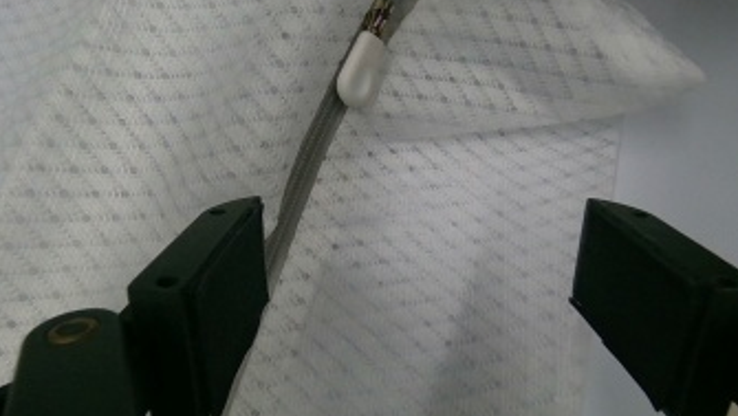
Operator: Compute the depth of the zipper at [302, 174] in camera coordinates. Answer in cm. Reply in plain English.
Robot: The zipper at [302, 174] sits 15.3 cm from the camera.
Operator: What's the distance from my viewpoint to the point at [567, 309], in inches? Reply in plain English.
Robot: The estimated depth of the point at [567, 309] from the camera is 5.4 in.
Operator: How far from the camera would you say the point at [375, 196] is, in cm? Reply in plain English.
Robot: In this image, the depth of the point at [375, 196] is roughly 15.1 cm.
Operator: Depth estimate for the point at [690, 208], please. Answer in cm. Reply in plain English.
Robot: Looking through the camera, the point at [690, 208] is about 15.0 cm away.
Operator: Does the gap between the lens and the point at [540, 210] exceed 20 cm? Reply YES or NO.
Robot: NO.
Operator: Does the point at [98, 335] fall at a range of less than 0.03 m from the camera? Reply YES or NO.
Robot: NO.
